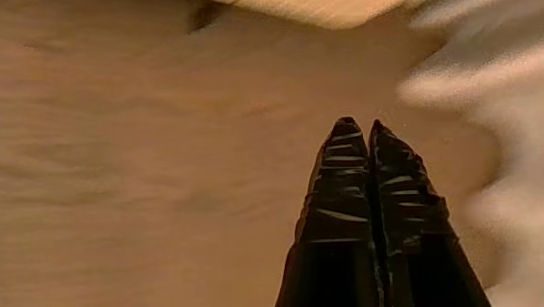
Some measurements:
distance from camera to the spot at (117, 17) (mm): 702
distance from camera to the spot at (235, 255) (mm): 717
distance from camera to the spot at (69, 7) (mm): 679
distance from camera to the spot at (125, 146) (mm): 677
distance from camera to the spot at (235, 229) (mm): 722
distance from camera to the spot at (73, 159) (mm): 650
